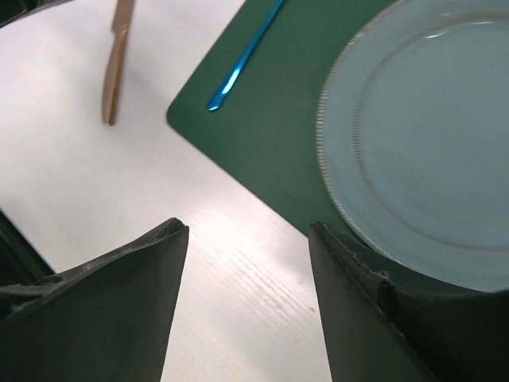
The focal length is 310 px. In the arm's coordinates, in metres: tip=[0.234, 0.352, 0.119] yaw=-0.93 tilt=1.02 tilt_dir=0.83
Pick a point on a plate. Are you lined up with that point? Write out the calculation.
Plate: pixel (412, 137)
Where the gripper would land if lowered vertically: (289, 228)
Offset right in the picture ≈ 0.094 m
Offset up in the picture ≈ 0.068 m
Picture right, in the arm's axes = (cos(yaw), sin(yaw)) = (cos(-0.93), sin(-0.93)) = (0.598, -0.802)
Picture up, in the arm's axes = (-sin(yaw), cos(yaw)) = (0.802, 0.598)
Move = offset right × picture right + offset up × picture up = 0.094 × (0.598, -0.802) + 0.068 × (0.802, 0.598) = (0.111, -0.035) m
Target = tip + move = (0.234, 0.352) + (0.111, -0.035) = (0.345, 0.317) m
Length of the move = √(0.111² + (-0.035)²) = 0.116 m
Lined up (within 0.02 m)? 0.116 ≥ 0.02, so no
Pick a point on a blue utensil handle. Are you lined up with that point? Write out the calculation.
Blue utensil handle: pixel (216, 101)
Where the gripper would land if lowered vertically: (289, 228)
Offset right in the picture ≈ -0.066 m
Offset up in the picture ≈ 0.115 m
Picture right, in the arm's axes = (cos(yaw), sin(yaw)) = (cos(-0.93), sin(-0.93)) = (0.598, -0.802)
Picture up, in the arm's axes = (-sin(yaw), cos(yaw)) = (0.802, 0.598)
Move = offset right × picture right + offset up × picture up = -0.066 × (0.598, -0.802) + 0.115 × (0.802, 0.598) = (0.053, 0.122) m
Target = tip + move = (0.234, 0.352) + (0.053, 0.122) = (0.287, 0.474) m
Length of the move = √(0.053² + 0.122²) = 0.133 m
Lined up (within 0.02 m)? 0.133 ≥ 0.02, so no
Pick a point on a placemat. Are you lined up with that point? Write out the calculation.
Placemat: pixel (258, 137)
Where the gripper would land if lowered vertically: (289, 228)
Offset right in the picture ≈ -0.026 m
Offset up in the picture ≈ 0.079 m
Picture right, in the arm's axes = (cos(yaw), sin(yaw)) = (cos(-0.93), sin(-0.93)) = (0.598, -0.802)
Picture up, in the arm's axes = (-sin(yaw), cos(yaw)) = (0.802, 0.598)
Move = offset right × picture right + offset up × picture up = -0.026 × (0.598, -0.802) + 0.079 × (0.802, 0.598) = (0.048, 0.068) m
Target = tip + move = (0.234, 0.352) + (0.048, 0.068) = (0.282, 0.420) m
Length of the move = √(0.048² + 0.068²) = 0.083 m
Lined up (within 0.02 m)? 0.083 ≥ 0.02, so no
